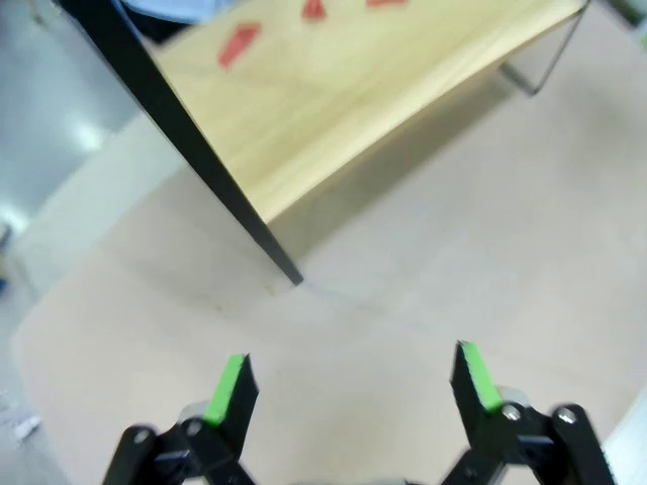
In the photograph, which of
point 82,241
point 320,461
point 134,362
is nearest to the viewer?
point 320,461

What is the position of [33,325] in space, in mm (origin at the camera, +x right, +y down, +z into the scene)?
(-399, 106, 383)

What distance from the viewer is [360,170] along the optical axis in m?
0.410

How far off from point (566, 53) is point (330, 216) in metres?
0.490

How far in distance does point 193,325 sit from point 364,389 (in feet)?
0.630

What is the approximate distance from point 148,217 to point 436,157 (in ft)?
1.161

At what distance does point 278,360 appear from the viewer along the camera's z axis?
0.359m

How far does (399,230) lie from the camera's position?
0.388m

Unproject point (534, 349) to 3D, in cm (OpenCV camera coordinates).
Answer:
(22.8, 10.9, 34.4)

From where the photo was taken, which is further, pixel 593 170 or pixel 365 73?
pixel 593 170

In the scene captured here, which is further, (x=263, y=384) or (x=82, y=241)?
(x=82, y=241)

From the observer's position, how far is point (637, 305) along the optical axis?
0.342 meters

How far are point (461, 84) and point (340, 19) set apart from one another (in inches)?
4.61

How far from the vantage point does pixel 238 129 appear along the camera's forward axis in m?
0.245

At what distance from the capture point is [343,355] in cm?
35.7

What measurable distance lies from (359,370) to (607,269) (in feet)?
1.081

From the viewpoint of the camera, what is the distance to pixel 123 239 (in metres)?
0.407

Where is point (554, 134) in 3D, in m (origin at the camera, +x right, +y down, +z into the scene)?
(0.309, -0.153, 0.408)

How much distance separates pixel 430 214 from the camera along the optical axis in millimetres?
390

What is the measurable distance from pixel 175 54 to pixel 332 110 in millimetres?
159

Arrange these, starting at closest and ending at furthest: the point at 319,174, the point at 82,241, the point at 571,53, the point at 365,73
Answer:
1. the point at 319,174
2. the point at 365,73
3. the point at 571,53
4. the point at 82,241

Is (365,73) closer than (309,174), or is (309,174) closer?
(309,174)

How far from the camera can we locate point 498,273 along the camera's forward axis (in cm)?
36.8
